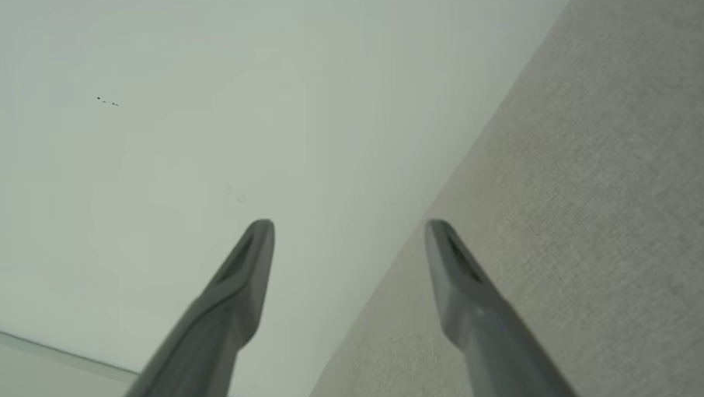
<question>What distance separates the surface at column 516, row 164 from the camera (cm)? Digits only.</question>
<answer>31.6</answer>
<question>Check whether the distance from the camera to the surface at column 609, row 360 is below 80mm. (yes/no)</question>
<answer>no</answer>
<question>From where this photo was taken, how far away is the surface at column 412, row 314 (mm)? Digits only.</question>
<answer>394</answer>
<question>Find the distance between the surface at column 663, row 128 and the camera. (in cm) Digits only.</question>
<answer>19.6</answer>
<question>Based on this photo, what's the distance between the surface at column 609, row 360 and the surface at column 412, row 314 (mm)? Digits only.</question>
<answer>229</answer>
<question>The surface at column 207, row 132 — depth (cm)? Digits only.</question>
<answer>63.8</answer>
